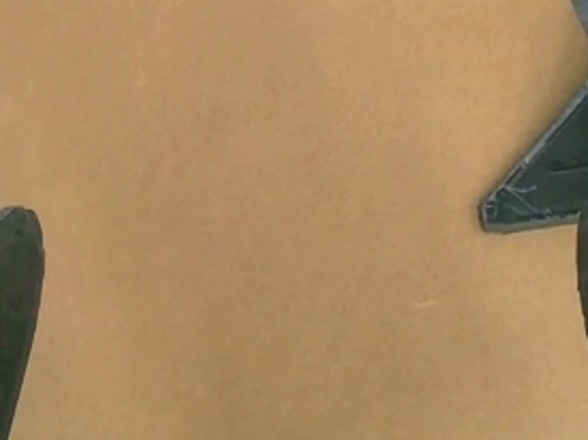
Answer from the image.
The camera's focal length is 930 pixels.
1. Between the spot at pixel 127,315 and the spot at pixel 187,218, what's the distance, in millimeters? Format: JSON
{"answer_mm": 50}
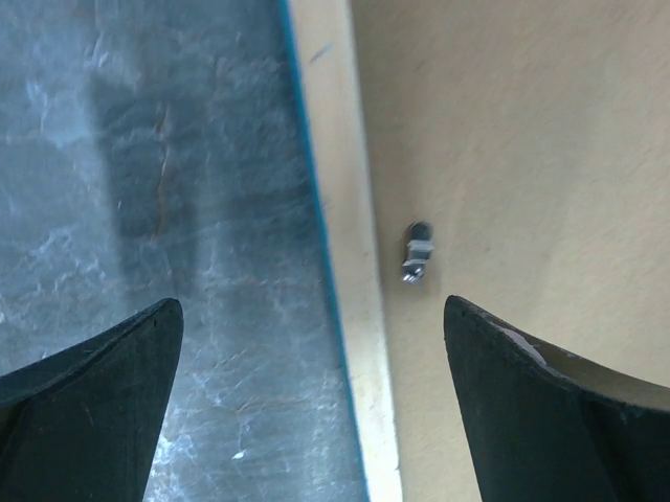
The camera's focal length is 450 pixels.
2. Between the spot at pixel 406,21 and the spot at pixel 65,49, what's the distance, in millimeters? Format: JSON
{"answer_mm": 93}
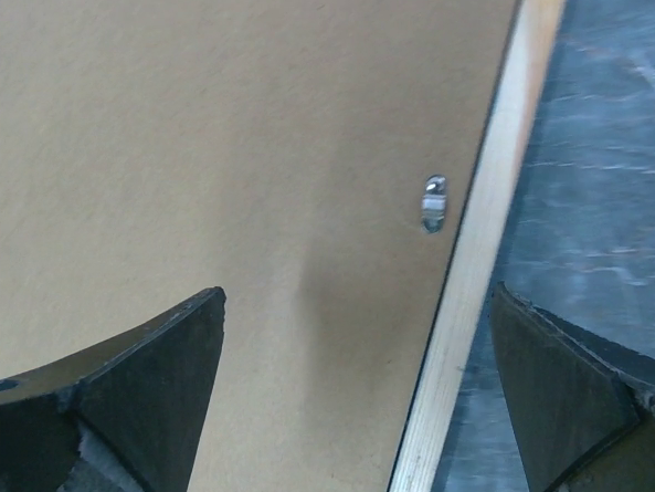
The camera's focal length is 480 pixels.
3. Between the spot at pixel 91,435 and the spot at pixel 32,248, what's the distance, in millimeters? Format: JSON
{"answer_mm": 185}
